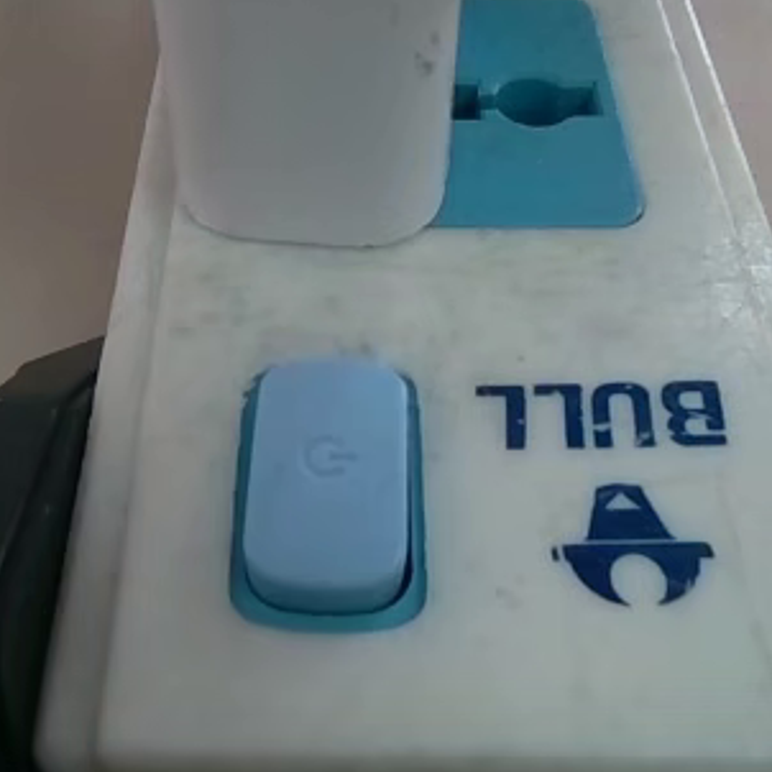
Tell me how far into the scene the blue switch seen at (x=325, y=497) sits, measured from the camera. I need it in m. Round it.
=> about 0.07 meters
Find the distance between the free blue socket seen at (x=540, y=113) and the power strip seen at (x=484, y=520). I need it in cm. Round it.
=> about 5 centimeters
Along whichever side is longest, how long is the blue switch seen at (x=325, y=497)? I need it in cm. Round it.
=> about 2 centimeters
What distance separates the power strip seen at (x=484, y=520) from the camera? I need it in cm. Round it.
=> about 7 centimeters
